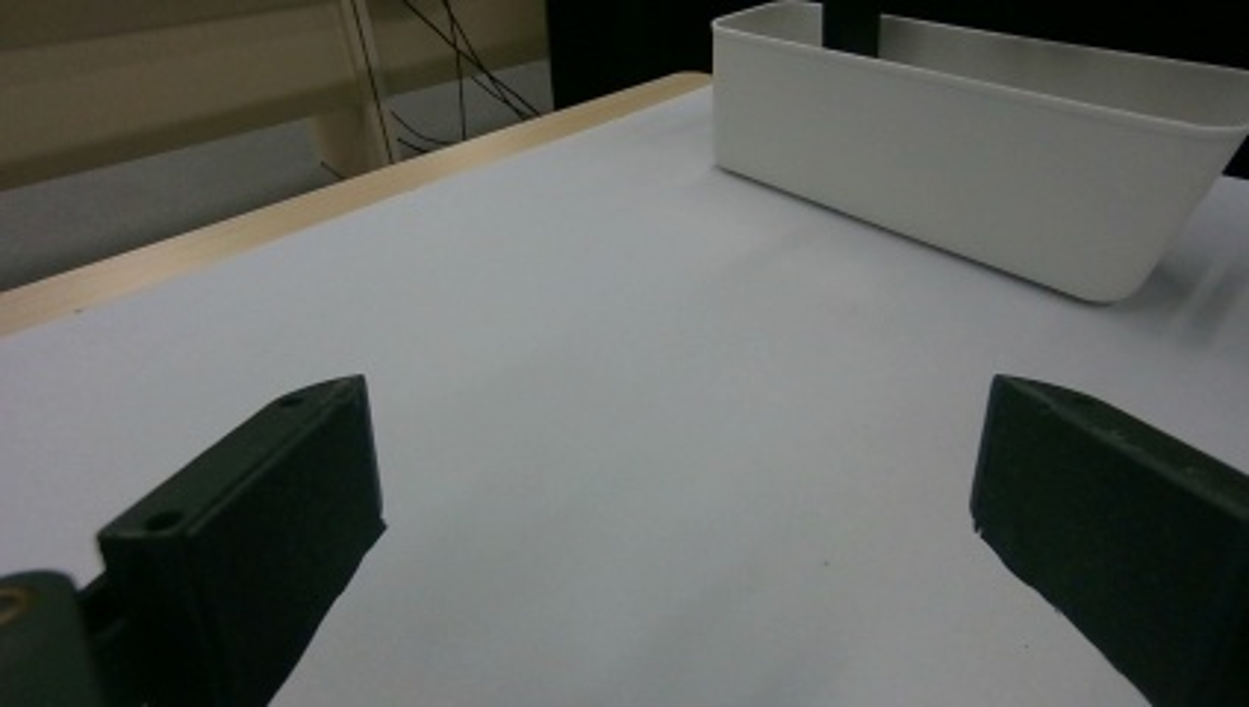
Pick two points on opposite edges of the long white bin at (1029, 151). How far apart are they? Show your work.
Actual size ~ 26.3 cm
Edges: (714, 115), (1206, 191)
Apparent size = sqrt((1206 - 714)**2 + (191 - 115)**2) = 498 px
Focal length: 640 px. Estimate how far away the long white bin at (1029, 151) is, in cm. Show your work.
Depth = focal length * actual size / apparent size = 640 * 26.3 / 498 = 33.8 cm
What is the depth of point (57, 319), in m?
0.325
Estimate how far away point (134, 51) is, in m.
1.272
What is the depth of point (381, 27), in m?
1.541
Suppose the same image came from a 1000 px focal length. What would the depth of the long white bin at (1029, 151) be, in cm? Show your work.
Depth = focal length * actual size / apparent size = 1000 * 26.3 / 498 = 52.8 cm
